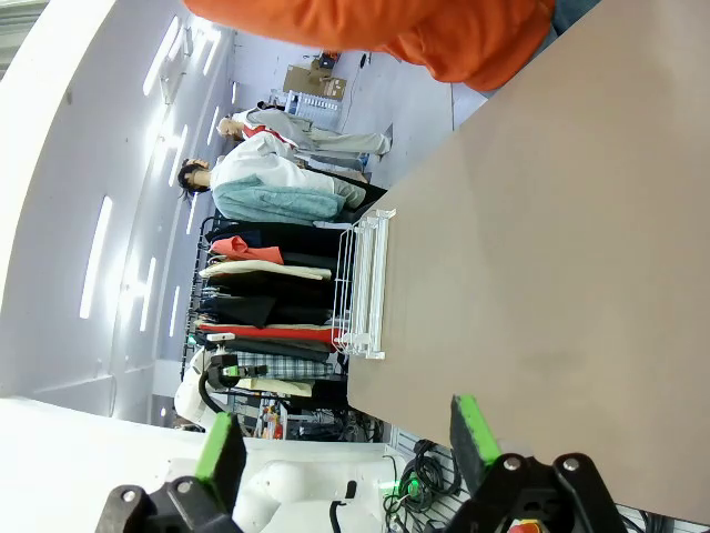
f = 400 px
(1) What's the z-distance of the spot at column 500, row 501 from the camera (centimetres)?
Solution: 8.4 centimeters
(2) what is distance of the spot at column 161, row 502 to the camera
(Unit: centimetres)
Solution: 8.4 centimeters
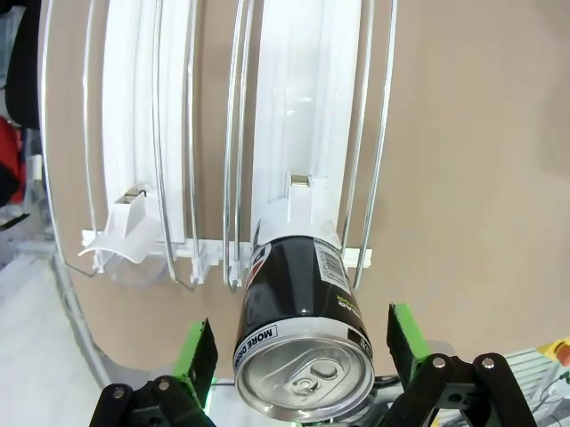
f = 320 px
(3) What's the z-distance of the spot at column 222, row 344 from the camera (centimetres)?
Solution: 29.8 centimeters
(4) what is distance of the spot at column 377, row 212 to the camera
(Unit: centimetres)
Solution: 24.6 centimeters
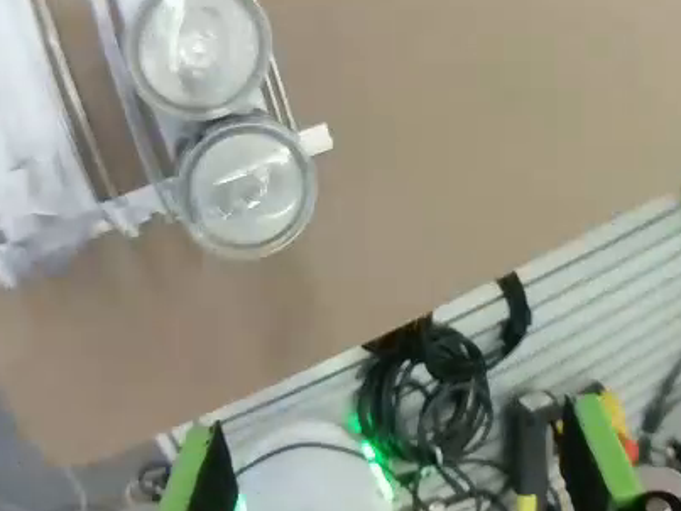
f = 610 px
(5) What's the z-distance of the spot at column 284, row 60 from the camera (centimetres)?
Solution: 36.4 centimeters
(6) what is distance of the spot at column 269, row 476 to the camera
(Unit: centimetres)
Solution: 56.7 centimeters
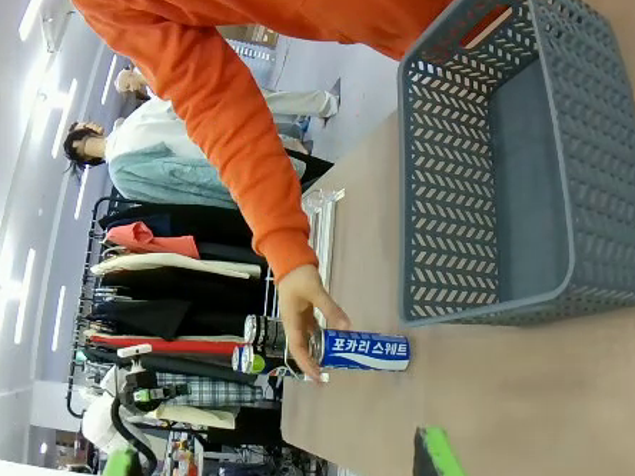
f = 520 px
(7) What's the z-distance of the spot at column 218, row 63 from the camera (centimetres)?
Solution: 69.6 centimeters
(8) what is distance of the spot at column 538, row 125 to the camera
(Unit: centimetres)
Solution: 53.9 centimeters
